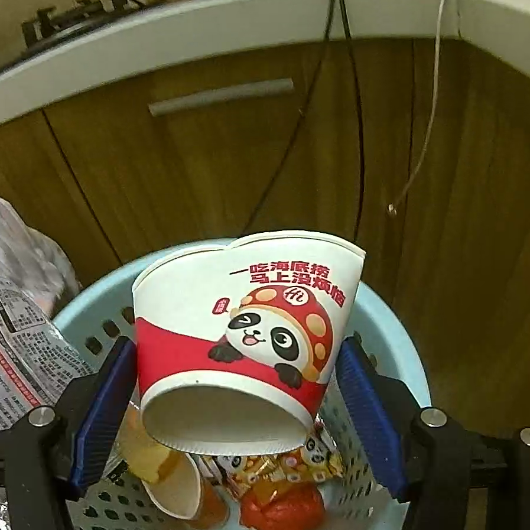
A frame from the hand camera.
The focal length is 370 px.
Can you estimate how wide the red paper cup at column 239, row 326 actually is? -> approx. 6.5 cm
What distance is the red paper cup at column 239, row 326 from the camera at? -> approx. 9.9 cm
